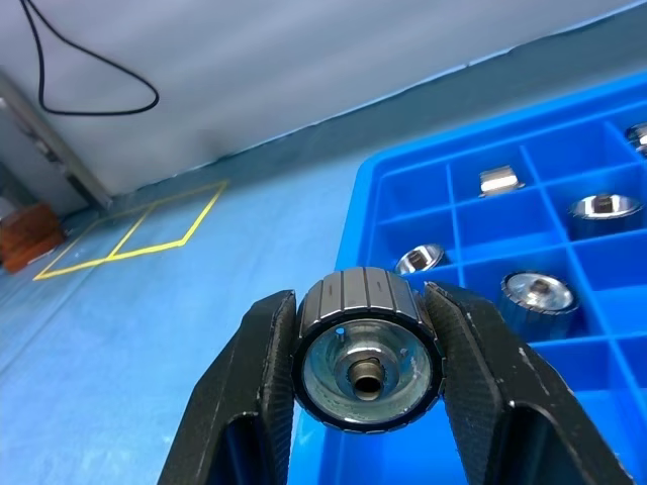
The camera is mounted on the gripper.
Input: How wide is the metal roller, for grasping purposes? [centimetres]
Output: About 3.0 centimeters.
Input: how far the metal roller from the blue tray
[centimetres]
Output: About 16.4 centimeters.
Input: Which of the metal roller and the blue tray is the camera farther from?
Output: The blue tray.
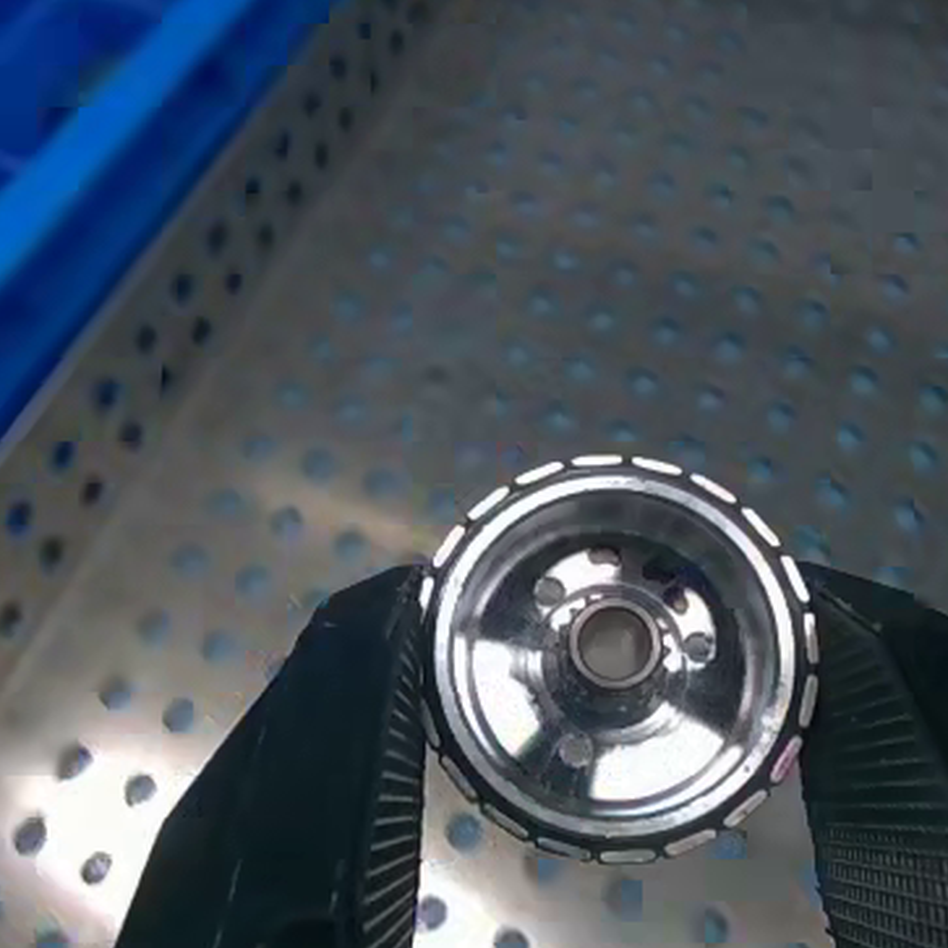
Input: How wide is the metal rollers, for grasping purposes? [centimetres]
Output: About 3.3 centimeters.
